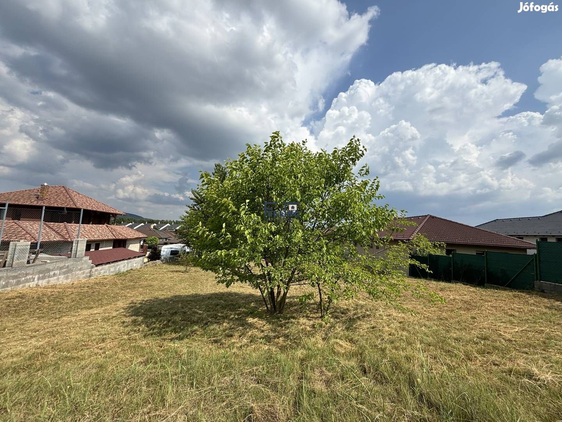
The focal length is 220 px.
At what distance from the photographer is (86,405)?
8.11 ft

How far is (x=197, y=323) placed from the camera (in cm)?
685

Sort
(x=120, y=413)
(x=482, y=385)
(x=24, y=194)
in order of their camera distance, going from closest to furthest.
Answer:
(x=120, y=413)
(x=482, y=385)
(x=24, y=194)

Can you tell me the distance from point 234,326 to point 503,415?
5.71m

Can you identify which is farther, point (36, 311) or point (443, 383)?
point (36, 311)

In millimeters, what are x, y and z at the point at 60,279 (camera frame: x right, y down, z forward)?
(-12179, 3758, 12258)

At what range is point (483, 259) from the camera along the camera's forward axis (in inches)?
502

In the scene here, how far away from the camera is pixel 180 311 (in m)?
8.16

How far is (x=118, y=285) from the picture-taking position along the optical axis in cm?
1327

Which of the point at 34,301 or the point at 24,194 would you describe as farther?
the point at 24,194

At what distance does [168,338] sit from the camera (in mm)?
5703

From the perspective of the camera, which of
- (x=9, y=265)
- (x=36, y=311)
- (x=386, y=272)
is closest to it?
(x=386, y=272)

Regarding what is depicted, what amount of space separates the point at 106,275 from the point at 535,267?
25419mm

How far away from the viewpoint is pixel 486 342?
4750 mm

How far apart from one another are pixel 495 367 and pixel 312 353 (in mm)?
2988

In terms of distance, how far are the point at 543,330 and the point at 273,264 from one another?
6.69 metres

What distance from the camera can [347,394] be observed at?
9.13 feet

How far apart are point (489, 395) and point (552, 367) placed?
2.09 meters

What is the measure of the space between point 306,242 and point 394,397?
347 cm

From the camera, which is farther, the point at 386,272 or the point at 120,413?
the point at 386,272

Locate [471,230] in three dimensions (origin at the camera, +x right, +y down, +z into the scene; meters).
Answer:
(15.35, 1.56, 17.92)

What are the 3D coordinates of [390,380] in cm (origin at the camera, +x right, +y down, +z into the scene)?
(155, 241, 315)

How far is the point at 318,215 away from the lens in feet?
19.7
